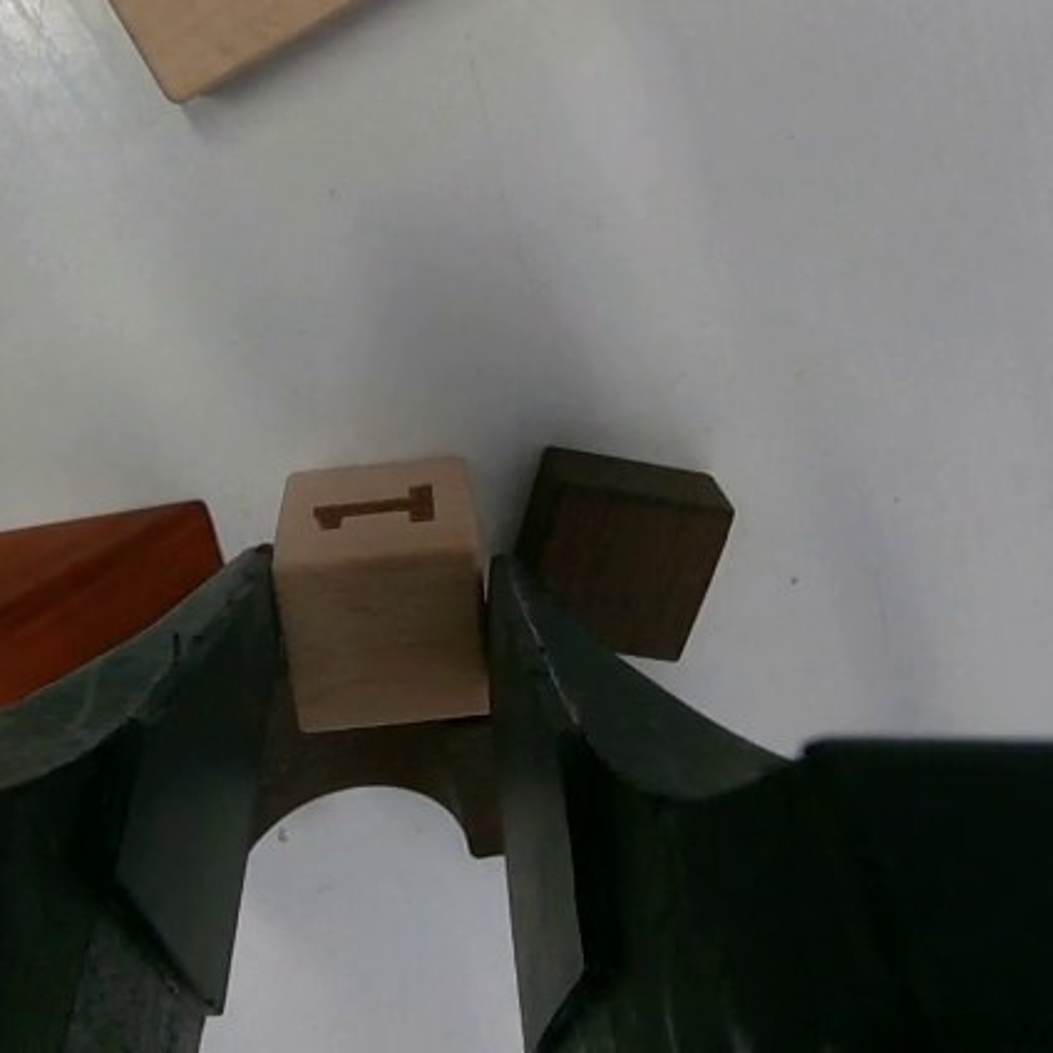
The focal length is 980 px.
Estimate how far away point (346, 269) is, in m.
0.15
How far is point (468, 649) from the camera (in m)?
0.14
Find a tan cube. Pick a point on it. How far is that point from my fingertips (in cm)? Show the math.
Where the fingertips would meet: at (381, 572), depth ≈ 14.9 cm
Tan cube: at (378, 542), depth ≈ 13.8 cm
Forward = object depth − fingertip depth = 13.8 − 14.9 = -1.1 cm
Right of the fingertips ≈ 0.0 cm
Down from the fingertips ≈ -0.6 cm
Straight-line distance = √(forward² + right² + down²) = √((-1.1)² + 0.0² + (-0.6)²) = 1.3 cm
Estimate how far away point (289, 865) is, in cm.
20.0
